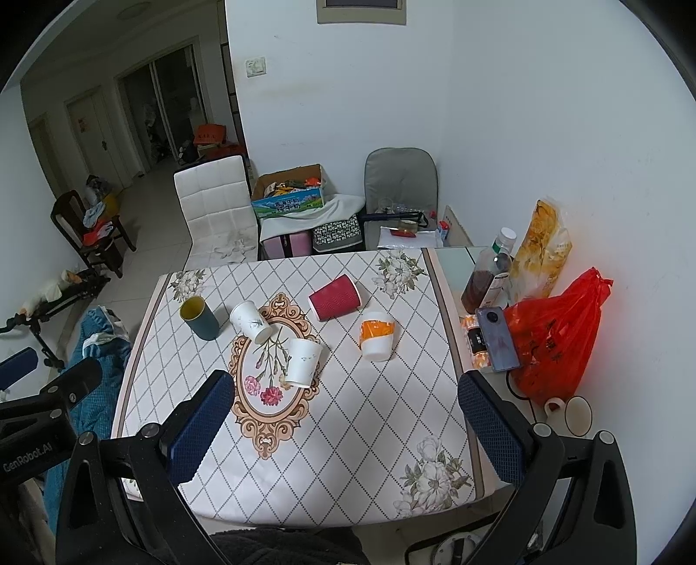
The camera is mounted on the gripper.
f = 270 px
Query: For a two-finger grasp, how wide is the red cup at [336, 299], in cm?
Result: Just about 11.3 cm.
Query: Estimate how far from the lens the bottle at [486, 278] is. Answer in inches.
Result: About 23.0 in from the camera.
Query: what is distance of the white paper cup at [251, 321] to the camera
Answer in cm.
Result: Maybe 61.0 cm.
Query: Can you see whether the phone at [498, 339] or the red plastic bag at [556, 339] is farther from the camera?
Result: It would be the phone.
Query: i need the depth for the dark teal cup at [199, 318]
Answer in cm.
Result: Approximately 56.6 cm.
